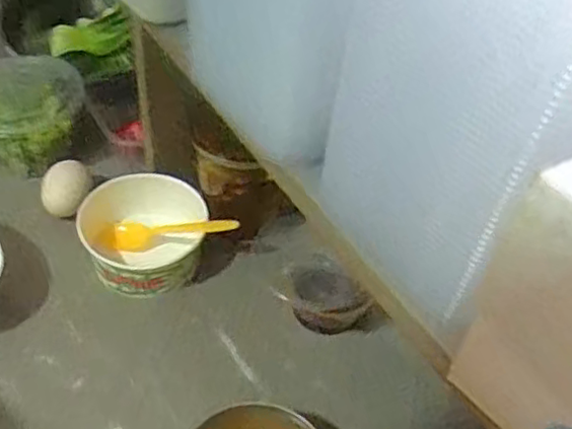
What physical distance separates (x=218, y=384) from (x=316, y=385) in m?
0.076

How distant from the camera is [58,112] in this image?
573mm

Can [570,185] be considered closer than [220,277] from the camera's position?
Yes

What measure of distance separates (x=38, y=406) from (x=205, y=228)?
0.187 m

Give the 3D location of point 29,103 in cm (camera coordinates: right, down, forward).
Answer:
(-22.4, -9.5, 57.0)

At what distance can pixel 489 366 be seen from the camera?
0.235m

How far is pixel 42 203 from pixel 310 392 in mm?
286

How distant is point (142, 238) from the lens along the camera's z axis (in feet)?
1.802

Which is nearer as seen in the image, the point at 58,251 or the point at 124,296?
the point at 124,296

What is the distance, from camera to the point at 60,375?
0.477 metres

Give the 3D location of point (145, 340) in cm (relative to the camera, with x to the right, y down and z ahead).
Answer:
(-11.2, 10.1, 50.6)

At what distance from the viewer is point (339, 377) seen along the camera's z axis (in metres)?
0.496

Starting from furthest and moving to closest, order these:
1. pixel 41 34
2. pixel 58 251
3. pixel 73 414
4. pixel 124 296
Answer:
pixel 41 34, pixel 58 251, pixel 124 296, pixel 73 414

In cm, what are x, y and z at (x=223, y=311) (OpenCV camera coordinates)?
(-5.1, 8.0, 52.1)

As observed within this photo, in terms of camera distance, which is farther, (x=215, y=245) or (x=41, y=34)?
(x=41, y=34)

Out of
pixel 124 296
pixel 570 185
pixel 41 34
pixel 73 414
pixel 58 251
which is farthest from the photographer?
pixel 41 34

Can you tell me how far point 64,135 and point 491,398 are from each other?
0.462 m

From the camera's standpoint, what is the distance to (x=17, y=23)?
0.788 meters

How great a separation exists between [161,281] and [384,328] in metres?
0.186

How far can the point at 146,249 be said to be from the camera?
0.554 meters

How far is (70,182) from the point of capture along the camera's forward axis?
0.574m

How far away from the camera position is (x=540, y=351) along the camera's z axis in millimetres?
207

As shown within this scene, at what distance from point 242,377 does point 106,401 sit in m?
0.105
